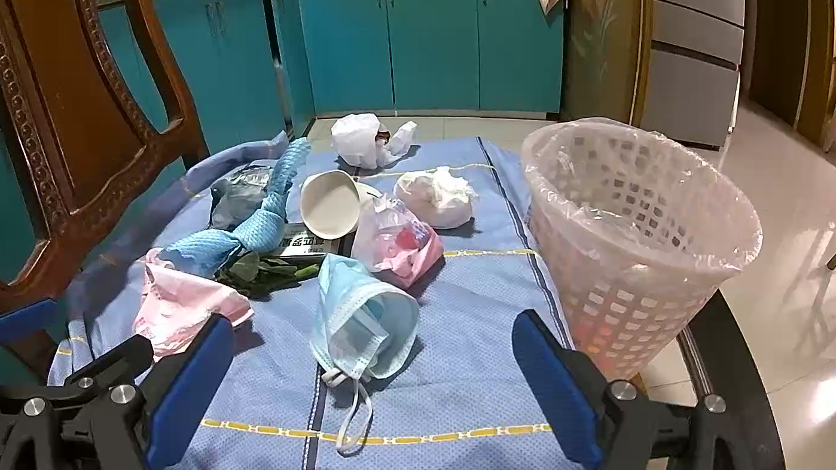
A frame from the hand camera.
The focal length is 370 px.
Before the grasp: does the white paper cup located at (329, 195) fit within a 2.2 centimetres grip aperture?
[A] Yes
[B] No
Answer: B
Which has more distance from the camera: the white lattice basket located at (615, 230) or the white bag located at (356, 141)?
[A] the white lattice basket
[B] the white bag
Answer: B
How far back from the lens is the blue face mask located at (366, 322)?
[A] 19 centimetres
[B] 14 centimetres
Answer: A
